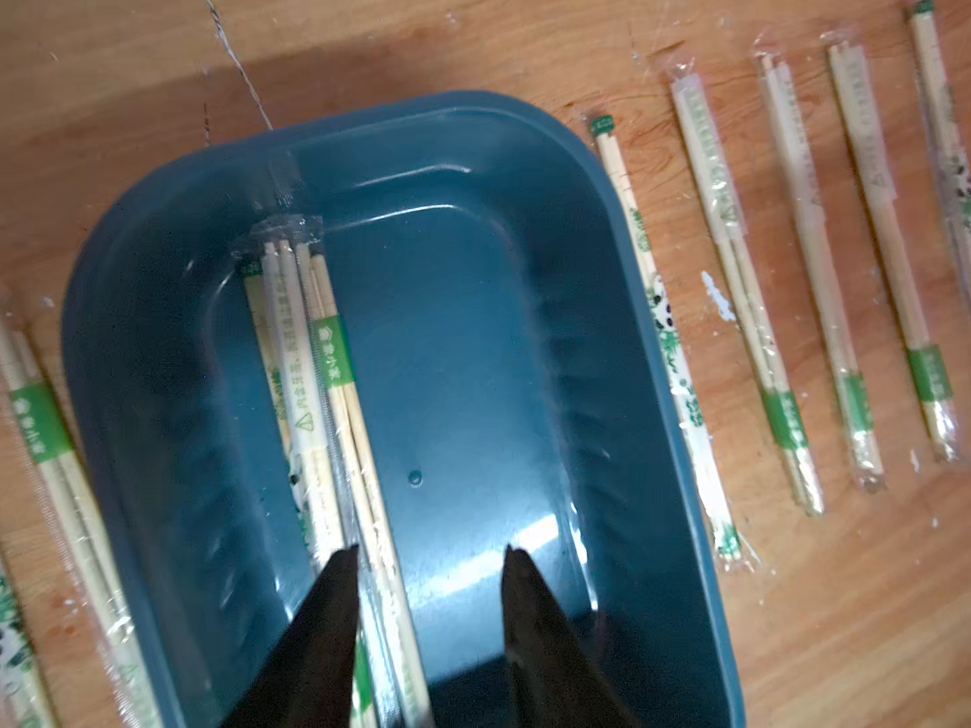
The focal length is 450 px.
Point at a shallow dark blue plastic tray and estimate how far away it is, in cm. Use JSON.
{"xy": [519, 411], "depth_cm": 19.7}
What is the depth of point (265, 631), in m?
0.170
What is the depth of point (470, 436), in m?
0.194
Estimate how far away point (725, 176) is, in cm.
20.6
